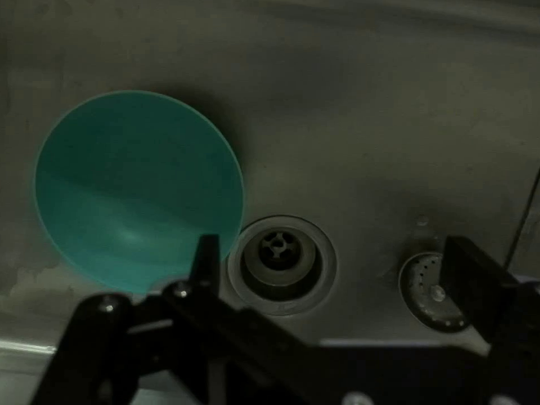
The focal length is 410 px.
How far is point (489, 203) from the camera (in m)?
0.396
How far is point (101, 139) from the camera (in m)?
0.362
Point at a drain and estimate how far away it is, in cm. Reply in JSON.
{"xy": [282, 265], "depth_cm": 44.6}
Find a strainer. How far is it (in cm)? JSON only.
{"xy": [429, 283], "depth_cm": 41.6}
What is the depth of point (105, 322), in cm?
10.0
